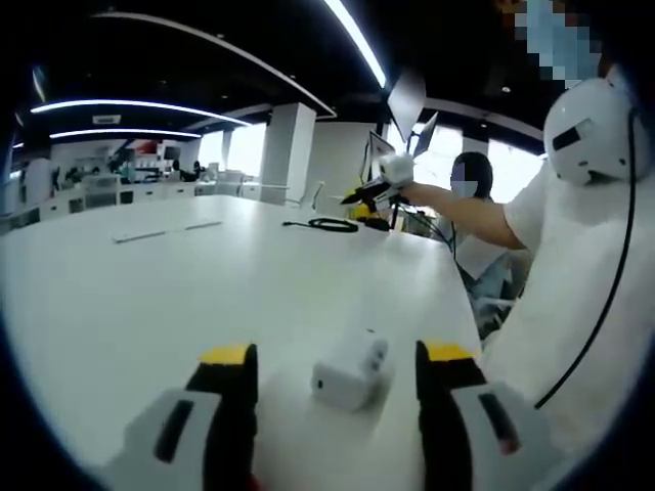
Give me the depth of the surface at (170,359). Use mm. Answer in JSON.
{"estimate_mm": 109}

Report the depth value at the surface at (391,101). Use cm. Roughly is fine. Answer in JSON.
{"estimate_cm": 64}

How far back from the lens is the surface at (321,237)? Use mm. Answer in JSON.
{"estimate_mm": 518}

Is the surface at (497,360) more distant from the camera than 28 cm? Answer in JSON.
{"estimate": false}

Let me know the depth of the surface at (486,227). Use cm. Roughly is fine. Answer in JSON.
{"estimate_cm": 39}

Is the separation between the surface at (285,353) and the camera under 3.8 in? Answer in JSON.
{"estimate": false}

